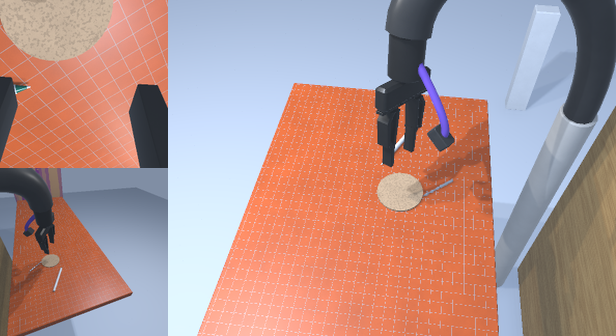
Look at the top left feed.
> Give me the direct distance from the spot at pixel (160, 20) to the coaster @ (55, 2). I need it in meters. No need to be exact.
~0.11 m
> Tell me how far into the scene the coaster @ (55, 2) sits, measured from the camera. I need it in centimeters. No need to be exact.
17 cm or so.
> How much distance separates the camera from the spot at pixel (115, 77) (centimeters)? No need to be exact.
Approximately 23 cm.
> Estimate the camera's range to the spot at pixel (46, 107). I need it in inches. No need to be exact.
Around 9 in.
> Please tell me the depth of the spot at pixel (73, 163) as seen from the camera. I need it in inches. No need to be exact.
Approximately 12 in.
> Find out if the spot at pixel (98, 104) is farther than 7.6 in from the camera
yes
